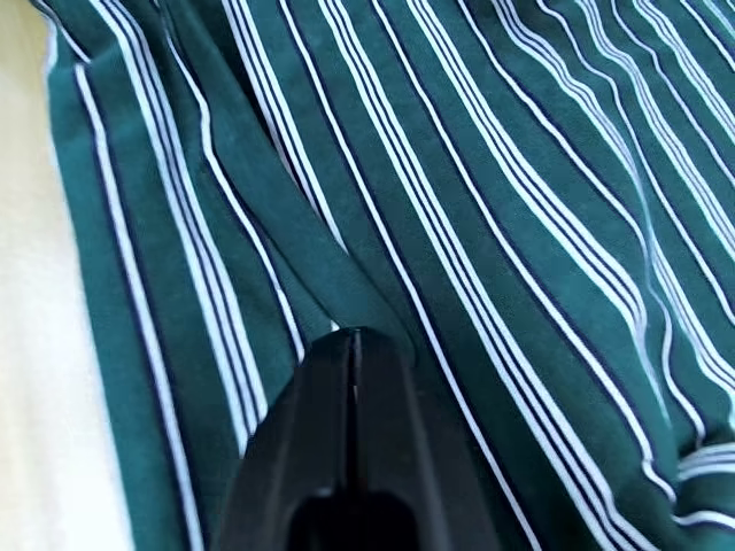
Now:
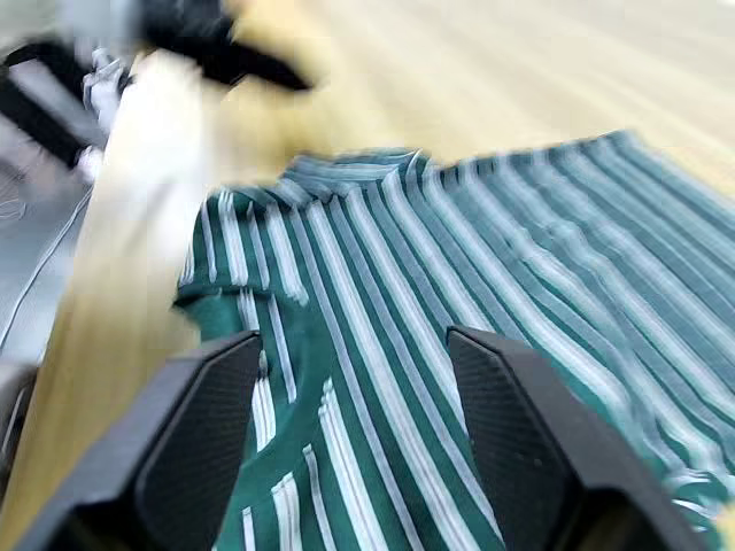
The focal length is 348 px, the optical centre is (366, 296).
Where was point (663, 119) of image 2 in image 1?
out of view
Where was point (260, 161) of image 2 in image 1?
out of view
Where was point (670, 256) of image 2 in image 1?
[720, 69]
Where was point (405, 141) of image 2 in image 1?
out of view
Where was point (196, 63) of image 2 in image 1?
out of view
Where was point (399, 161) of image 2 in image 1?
out of view
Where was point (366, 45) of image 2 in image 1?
out of view
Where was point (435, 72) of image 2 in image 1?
out of view
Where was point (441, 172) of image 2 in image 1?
out of view
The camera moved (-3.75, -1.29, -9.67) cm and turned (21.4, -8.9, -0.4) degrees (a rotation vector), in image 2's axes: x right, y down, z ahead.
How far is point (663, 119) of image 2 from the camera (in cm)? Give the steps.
Match in image 1: out of view, so can't triangulate
Depth ≈ 34.4 cm
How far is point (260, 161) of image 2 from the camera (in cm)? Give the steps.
Match in image 1: out of view, so can't triangulate
Depth ≈ 33.2 cm
